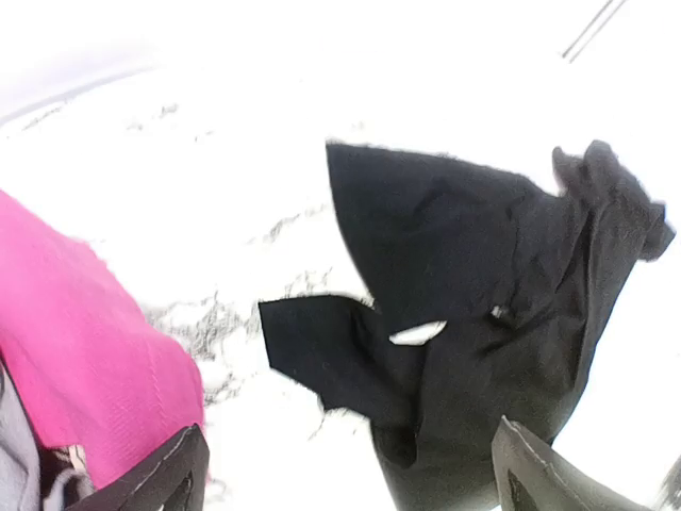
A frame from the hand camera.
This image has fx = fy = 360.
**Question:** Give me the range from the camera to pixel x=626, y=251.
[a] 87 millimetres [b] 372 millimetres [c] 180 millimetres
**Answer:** [b] 372 millimetres

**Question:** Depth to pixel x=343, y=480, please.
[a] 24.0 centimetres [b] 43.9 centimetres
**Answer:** [a] 24.0 centimetres

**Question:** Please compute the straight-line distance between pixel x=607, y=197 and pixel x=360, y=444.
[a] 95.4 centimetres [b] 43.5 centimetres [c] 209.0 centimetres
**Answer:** [b] 43.5 centimetres

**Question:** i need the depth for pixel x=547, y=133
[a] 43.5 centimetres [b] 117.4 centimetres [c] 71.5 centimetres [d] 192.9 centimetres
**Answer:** [a] 43.5 centimetres

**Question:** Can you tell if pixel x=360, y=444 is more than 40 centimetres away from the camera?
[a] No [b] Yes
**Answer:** [a] No

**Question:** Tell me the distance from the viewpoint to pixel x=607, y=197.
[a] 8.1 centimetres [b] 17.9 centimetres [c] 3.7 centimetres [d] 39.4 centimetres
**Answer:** [d] 39.4 centimetres

